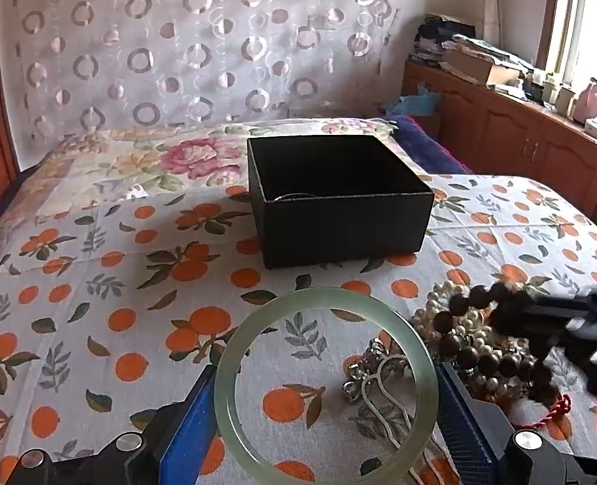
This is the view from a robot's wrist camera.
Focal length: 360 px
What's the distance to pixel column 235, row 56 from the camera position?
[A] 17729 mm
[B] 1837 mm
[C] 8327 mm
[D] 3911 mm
B

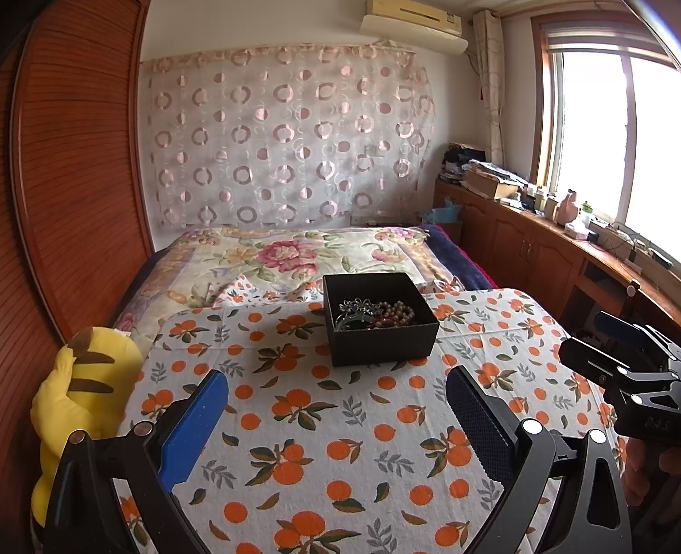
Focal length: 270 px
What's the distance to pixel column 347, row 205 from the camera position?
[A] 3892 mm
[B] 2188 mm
B

